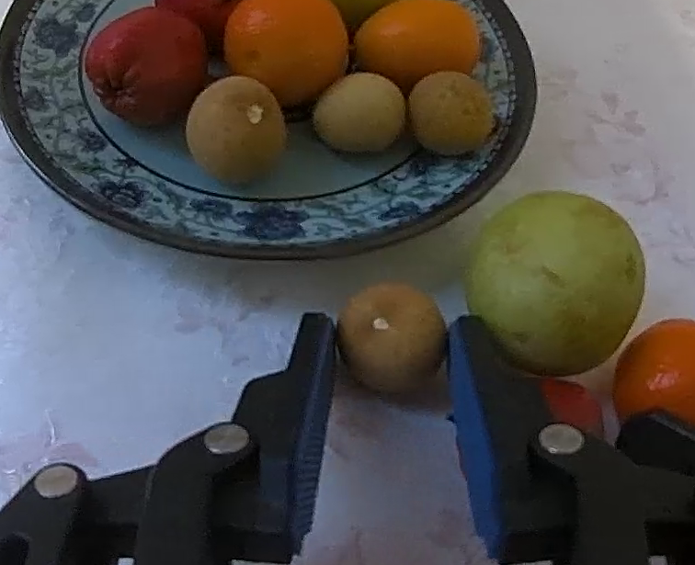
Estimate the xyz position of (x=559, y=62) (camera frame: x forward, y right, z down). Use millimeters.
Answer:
(204, 86, -87)

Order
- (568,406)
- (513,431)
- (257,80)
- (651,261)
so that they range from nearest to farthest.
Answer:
(513,431), (568,406), (257,80), (651,261)

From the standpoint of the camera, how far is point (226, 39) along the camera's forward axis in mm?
140

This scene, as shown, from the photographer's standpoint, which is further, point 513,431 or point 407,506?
point 407,506

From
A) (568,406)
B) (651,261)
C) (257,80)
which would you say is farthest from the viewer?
(651,261)

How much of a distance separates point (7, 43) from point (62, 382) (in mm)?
102

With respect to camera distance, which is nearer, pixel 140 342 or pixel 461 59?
pixel 140 342

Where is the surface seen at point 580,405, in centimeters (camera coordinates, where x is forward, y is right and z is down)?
(11.7, 5.1, 2.9)

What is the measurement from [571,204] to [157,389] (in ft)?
0.334

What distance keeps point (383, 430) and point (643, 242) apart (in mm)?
109

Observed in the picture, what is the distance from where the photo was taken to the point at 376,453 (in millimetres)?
126

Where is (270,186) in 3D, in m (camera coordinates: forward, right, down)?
(0.147, -0.020, -0.025)

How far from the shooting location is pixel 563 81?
199 millimetres

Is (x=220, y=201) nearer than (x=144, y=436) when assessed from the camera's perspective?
No

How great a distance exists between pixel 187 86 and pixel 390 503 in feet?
0.375

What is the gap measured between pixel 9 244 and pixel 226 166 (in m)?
0.064

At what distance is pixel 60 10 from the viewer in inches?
6.19

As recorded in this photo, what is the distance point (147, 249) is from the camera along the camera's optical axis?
13.9 centimetres

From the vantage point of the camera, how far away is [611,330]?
0.113 meters

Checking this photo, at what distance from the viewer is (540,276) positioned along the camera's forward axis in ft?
0.364

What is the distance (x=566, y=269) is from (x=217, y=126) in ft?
0.281

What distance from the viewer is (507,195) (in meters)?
0.168

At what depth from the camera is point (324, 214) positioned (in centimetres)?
14.2
